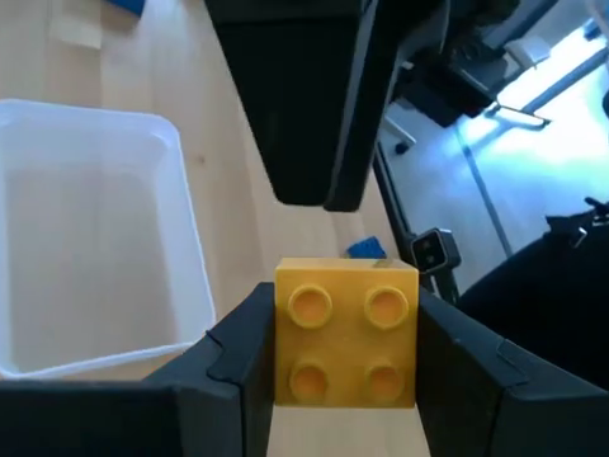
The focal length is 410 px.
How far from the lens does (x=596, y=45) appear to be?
6.016ft

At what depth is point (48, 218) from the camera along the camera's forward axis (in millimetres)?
321

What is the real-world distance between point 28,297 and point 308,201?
0.282 meters

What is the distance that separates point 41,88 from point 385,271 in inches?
15.76

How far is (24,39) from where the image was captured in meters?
0.384

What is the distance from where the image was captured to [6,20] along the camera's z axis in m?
0.384

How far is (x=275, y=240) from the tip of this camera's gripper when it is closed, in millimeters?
324

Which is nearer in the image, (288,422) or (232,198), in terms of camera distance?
(288,422)

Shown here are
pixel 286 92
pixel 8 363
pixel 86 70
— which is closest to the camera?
pixel 286 92

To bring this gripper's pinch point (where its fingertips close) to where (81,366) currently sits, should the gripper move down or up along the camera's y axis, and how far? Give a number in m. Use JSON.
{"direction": "down", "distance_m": 0.071}

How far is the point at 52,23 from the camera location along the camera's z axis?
0.410 meters

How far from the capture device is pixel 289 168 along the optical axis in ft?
0.306

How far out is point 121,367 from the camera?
0.985ft

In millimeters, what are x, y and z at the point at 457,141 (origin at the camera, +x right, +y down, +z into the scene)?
(846, -480, 2268)

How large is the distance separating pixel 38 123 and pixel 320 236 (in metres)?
0.283

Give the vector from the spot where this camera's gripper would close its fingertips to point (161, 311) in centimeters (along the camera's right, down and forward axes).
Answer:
(-12.7, 4.7, 22.4)

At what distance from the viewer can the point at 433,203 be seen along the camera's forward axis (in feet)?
6.105

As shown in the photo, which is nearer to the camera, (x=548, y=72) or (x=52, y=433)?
(x=52, y=433)

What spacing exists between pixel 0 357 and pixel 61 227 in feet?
0.338

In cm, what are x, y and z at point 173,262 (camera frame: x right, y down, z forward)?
(-11.1, 2.9, 34.9)

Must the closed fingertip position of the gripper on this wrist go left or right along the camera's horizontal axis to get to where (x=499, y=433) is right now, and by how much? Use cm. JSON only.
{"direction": "right", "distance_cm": 1.8}

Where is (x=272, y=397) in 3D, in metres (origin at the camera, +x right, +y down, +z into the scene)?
(-0.007, 0.034, 0.082)

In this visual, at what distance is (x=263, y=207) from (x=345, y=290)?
355mm

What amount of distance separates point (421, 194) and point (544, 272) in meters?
1.263

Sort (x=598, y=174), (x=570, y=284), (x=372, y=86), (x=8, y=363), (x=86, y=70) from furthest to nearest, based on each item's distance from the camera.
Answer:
(x=598, y=174) > (x=570, y=284) > (x=86, y=70) > (x=8, y=363) > (x=372, y=86)

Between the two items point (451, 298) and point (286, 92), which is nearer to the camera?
point (286, 92)

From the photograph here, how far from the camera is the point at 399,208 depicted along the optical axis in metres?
0.558
